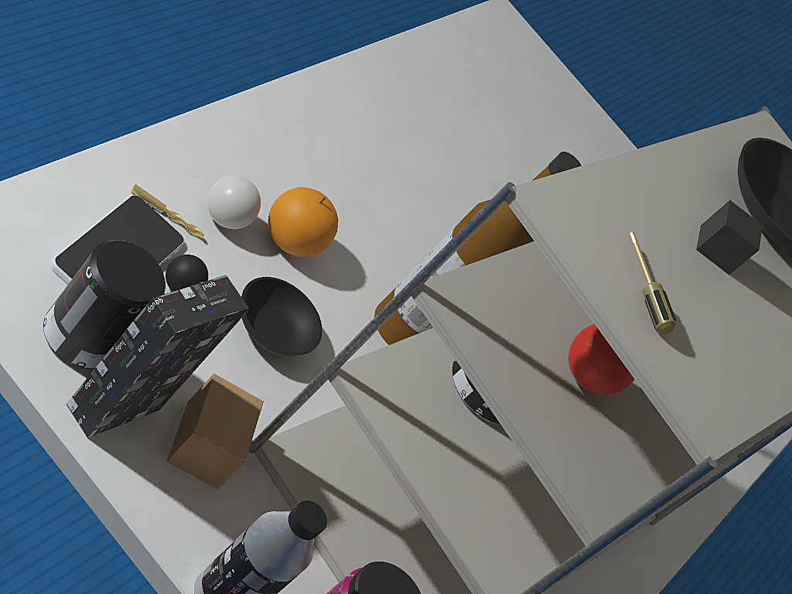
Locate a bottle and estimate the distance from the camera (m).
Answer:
(266, 553), 1.299 m

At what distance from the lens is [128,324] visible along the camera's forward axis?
1.40m

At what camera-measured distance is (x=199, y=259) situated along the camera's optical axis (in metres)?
1.56

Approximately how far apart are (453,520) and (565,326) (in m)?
0.20

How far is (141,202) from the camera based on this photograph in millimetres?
1604

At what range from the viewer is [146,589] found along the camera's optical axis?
2.47 meters

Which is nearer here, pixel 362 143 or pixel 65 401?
pixel 65 401

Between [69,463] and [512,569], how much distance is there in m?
0.41

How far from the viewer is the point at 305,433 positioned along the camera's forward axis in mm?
1542

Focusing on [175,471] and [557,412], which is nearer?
[557,412]

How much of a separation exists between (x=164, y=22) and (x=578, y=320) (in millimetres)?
2084

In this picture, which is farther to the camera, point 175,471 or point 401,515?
point 401,515

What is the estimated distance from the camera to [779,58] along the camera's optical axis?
4983 mm

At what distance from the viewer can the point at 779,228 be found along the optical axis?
1389 millimetres

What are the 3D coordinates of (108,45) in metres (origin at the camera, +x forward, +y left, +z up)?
(3.171, 0.583, 0.511)

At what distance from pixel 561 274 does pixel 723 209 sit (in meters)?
0.20

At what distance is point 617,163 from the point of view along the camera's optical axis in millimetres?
1357

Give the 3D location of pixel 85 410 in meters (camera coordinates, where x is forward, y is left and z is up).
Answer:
(1.395, 0.277, -0.101)
